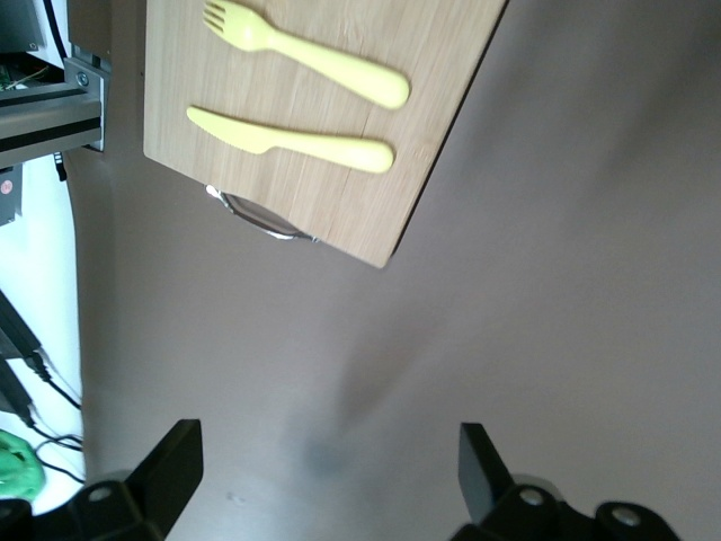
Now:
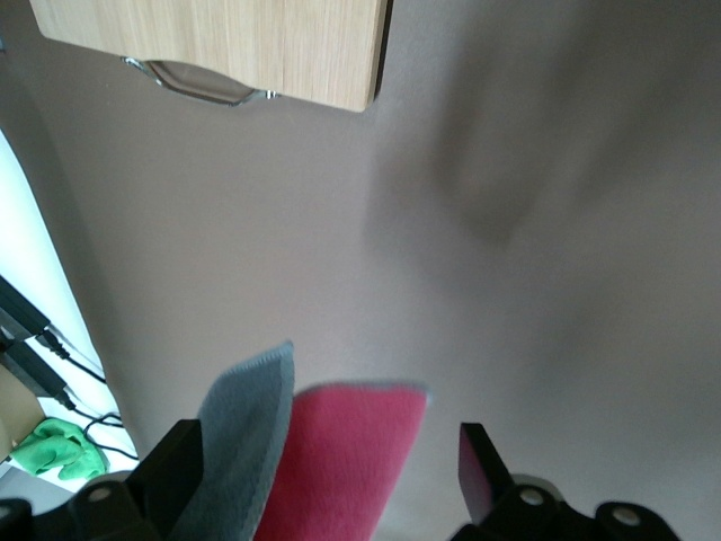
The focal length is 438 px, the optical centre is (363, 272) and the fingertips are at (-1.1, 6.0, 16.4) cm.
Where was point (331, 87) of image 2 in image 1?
[363, 248]
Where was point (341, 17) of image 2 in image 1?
[381, 211]
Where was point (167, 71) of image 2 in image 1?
[237, 201]
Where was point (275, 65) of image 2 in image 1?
[325, 224]
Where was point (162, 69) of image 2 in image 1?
[234, 199]
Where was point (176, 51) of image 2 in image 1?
[251, 194]
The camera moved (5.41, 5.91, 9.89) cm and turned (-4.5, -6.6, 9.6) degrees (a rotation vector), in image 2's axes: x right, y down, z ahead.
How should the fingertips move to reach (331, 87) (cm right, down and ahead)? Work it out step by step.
In image 1: (363, 248)
Lens distortion: small
With the camera's turn undone = (363, 248) rotated by (4.5, 6.6, -9.6) degrees = (407, 209)
Disparity in y = 209 - 87 = 122 px
Pixels from centre = 209 - 272 = -63 px
Depth = (focal length * move down - pixels from centre * move ahead) / disparity = (438 * 5.91 - (-63) * 9.89) / 122 = (2588.58 - (-623.07)) / 122 = 3211.65 / 122 = 26.3 cm
Right of the camera = (x - centre x) * depth / focal length = (331 - 363) * 26.3 / 438 = -1.9 cm
Down from the camera = (y - centre y) * depth / focal length = (87 - 272) * 26.3 / 438 = -11.1 cm
From the fingertips = (right, down, depth) - fingertips = (-1.9, -11.1, 26.3) - (-1.1, 6.0, 16.4) = (-0.8, -17.1, 9.9) cm
Is that point where the fingertips would close? no
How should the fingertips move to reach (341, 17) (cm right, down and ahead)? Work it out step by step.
In image 1: (381, 211)
Lens distortion: small
With the camera's turn undone = (381, 211) rotated by (4.5, 6.6, -9.6) degrees = (419, 168)
Disparity in y = 168 - 17 = 151 px
Pixels from centre = 168 - 272 = -104 px
Depth = (focal length * move down - pixels from centre * move ahead) / disparity = (438 * 5.91 - (-104) * 9.89) / 151 = (2588.58 - (-1028.56)) / 151 = 3617.14 / 151 = 24.0 cm
Right of the camera = (x - centre x) * depth / focal length = (341 - 363) * 24.0 / 438 = -1.2 cm
Down from the camera = (y - centre y) * depth / focal length = (17 - 272) * 24.0 / 438 = -14.0 cm
From the fingertips = (right, down, depth) - fingertips = (-1.2, -14.0, 24.0) - (-1.1, 6.0, 16.4) = (-0.1, -20.0, 7.6) cm
Is that point where the fingertips would close? no
